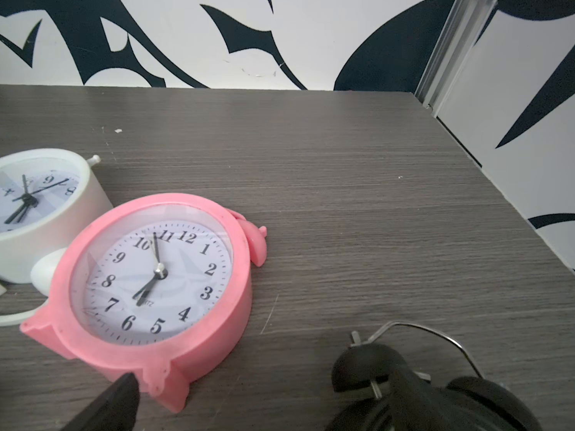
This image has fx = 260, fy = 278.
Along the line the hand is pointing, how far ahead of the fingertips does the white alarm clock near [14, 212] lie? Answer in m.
0.100

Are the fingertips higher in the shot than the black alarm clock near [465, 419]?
Yes

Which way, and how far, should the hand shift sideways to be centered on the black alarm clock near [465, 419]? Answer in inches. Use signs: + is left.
-2.0

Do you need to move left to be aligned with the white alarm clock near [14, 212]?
Yes

